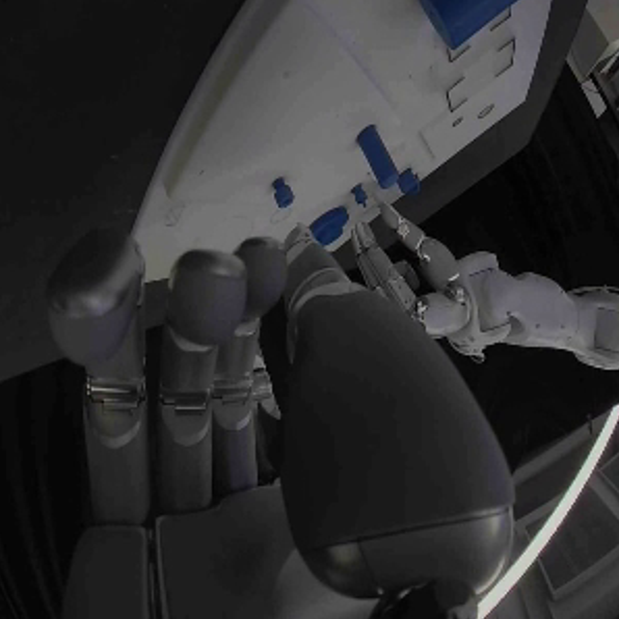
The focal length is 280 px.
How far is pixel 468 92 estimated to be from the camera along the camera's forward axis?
181 millimetres

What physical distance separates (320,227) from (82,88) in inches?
10.64

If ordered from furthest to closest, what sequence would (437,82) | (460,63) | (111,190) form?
(437,82) → (460,63) → (111,190)

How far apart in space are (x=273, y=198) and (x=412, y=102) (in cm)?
13.2

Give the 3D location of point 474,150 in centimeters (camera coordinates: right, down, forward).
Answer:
(28.4, -21.9, 40.7)

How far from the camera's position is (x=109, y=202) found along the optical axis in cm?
12.9

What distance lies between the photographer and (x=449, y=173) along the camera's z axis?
456mm

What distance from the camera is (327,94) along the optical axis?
0.434 feet

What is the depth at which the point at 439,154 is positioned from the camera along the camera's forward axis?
33.0cm

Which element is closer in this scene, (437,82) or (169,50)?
(169,50)

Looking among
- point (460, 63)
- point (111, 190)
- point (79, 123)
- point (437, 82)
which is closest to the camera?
point (79, 123)

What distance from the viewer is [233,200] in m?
0.170

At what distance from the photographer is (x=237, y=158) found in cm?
13.9

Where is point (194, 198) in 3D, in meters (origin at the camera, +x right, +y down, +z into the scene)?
(-0.064, -0.050, 0.144)

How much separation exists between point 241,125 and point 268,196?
72 mm

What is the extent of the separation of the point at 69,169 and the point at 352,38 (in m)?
0.149

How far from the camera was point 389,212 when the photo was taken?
0.340 m

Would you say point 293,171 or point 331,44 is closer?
point 331,44

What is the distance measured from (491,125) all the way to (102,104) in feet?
1.453

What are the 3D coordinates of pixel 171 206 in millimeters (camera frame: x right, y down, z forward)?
(-86, -52, 158)

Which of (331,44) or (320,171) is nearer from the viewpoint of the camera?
(331,44)

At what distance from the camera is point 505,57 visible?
0.151 metres

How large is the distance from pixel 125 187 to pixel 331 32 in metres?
0.122
